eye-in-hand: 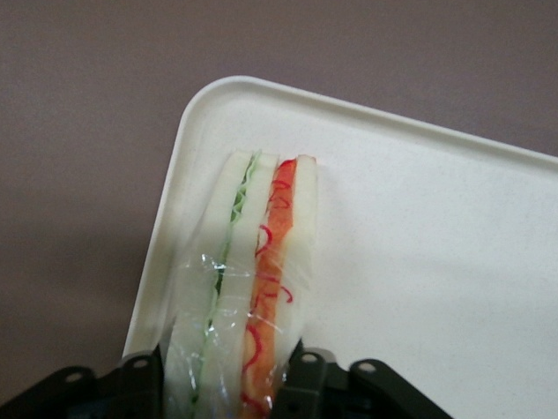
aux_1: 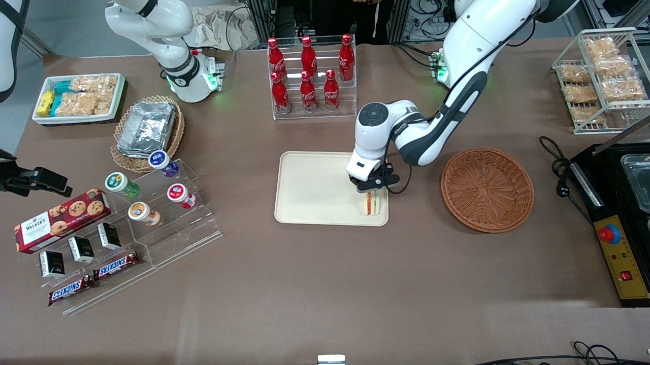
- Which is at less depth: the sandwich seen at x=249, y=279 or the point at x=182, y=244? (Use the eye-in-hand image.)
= sandwich seen at x=249, y=279
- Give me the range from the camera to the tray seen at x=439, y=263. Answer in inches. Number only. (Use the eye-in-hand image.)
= 8.0
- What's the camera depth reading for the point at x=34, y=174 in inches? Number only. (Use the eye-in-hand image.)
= 8.1
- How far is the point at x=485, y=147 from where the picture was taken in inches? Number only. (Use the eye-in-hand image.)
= 8.0
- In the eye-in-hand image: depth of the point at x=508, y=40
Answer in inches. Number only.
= 8.0
